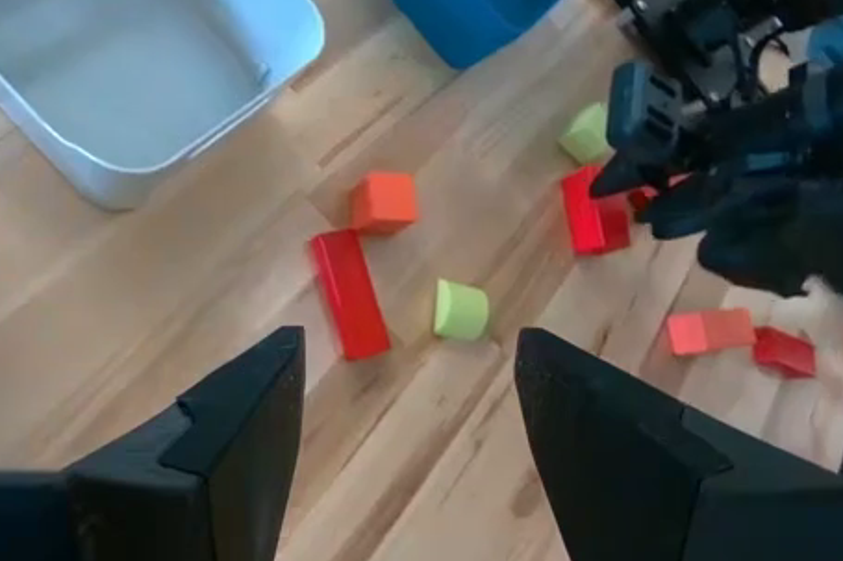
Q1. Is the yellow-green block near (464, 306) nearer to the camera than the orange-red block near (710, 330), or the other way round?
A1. The yellow-green block

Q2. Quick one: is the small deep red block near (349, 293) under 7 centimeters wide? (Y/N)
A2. Y

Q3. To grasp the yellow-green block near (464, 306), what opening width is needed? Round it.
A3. Approximately 3 centimeters

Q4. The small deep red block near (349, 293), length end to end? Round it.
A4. Approximately 7 centimeters

